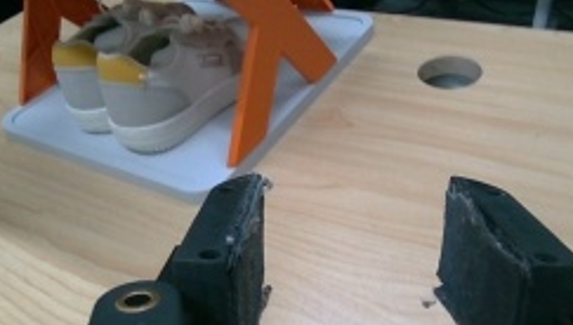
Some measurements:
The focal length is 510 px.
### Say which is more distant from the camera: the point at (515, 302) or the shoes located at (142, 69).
The shoes located at (142, 69).

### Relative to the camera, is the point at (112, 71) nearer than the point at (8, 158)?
Yes.

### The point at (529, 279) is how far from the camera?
Approximately 7.1 centimeters.

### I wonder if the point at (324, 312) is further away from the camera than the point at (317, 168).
No.

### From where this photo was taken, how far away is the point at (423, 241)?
Approximately 28.1 centimeters.

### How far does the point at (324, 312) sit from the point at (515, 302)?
Approximately 19.4 centimeters.

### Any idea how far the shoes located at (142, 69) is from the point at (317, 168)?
Approximately 13.1 centimeters.

